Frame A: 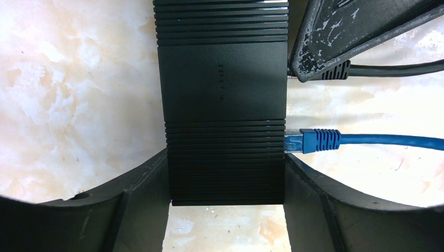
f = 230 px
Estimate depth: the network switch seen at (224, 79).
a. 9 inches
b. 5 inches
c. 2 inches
b. 5 inches
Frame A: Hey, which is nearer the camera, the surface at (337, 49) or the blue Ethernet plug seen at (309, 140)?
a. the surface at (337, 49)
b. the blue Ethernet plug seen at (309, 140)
a. the surface at (337, 49)
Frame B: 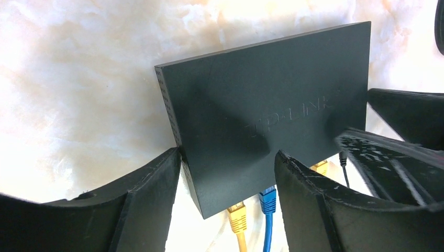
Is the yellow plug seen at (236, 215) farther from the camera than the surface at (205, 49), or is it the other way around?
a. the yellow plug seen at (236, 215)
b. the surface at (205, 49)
a. the yellow plug seen at (236, 215)
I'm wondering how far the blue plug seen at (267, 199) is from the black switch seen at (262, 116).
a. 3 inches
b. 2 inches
a. 3 inches
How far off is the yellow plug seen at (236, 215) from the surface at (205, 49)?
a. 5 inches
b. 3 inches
a. 5 inches
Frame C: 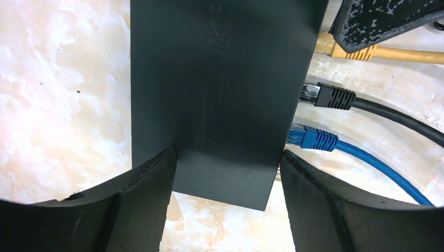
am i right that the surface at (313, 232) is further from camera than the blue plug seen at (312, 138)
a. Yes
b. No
b. No
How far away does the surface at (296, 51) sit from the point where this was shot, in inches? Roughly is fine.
5 inches
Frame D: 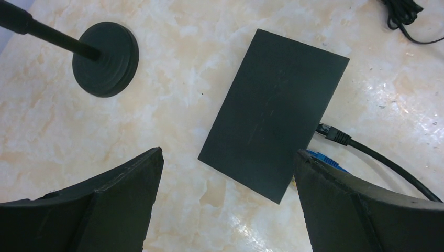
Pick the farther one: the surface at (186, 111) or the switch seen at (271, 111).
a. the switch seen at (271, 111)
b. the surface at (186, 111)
b. the surface at (186, 111)
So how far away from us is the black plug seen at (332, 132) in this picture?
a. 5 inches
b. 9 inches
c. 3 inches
b. 9 inches
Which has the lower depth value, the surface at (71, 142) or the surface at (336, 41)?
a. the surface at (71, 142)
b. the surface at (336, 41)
b. the surface at (336, 41)
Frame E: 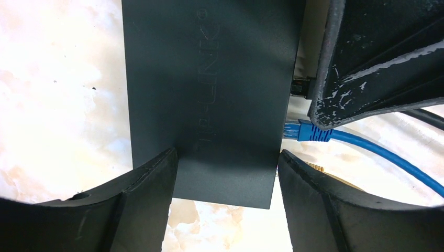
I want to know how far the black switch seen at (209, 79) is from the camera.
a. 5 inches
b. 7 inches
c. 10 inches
a. 5 inches
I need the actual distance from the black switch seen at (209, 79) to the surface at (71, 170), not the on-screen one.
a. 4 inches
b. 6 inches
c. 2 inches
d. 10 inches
b. 6 inches
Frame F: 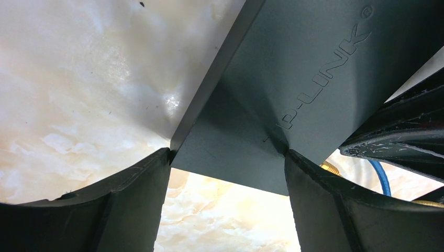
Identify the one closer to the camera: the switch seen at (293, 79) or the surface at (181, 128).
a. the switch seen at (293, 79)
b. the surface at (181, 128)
a. the switch seen at (293, 79)
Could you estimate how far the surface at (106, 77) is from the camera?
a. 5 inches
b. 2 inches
a. 5 inches
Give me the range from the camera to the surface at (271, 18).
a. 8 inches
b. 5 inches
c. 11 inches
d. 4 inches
d. 4 inches
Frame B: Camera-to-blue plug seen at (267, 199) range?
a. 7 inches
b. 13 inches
a. 7 inches
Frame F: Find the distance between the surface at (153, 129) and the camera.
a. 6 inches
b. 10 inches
a. 6 inches
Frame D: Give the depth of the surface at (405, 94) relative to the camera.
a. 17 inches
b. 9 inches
b. 9 inches
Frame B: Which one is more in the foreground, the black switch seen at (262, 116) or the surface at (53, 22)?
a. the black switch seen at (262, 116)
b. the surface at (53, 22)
b. the surface at (53, 22)
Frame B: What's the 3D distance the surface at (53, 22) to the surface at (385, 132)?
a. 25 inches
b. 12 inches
b. 12 inches
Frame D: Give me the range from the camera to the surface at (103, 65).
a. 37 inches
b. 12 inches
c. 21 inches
b. 12 inches
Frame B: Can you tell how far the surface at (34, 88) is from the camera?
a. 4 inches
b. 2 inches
a. 4 inches
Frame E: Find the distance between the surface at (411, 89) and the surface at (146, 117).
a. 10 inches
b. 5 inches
b. 5 inches
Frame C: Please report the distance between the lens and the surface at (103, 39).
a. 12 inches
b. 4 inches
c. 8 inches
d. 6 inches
d. 6 inches
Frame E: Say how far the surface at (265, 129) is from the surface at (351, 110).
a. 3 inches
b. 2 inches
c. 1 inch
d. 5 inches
b. 2 inches
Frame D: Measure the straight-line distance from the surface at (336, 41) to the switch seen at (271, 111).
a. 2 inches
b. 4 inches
b. 4 inches
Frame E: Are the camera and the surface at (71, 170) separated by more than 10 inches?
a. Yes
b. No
b. No
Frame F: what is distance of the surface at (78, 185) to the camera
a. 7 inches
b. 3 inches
a. 7 inches
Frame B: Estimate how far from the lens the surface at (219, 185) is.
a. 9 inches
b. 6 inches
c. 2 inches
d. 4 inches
b. 6 inches
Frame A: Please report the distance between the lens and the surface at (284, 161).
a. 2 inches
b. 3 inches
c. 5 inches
c. 5 inches
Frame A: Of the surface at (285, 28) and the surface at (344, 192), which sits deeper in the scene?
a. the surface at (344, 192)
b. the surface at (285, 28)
b. the surface at (285, 28)
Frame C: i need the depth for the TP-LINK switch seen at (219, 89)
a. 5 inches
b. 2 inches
a. 5 inches
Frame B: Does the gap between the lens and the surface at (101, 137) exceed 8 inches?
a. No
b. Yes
a. No
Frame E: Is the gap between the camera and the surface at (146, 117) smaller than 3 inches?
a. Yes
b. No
b. No
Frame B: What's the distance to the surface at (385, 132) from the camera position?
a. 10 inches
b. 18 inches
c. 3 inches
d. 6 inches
a. 10 inches
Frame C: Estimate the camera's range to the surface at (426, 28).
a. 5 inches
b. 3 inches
a. 5 inches
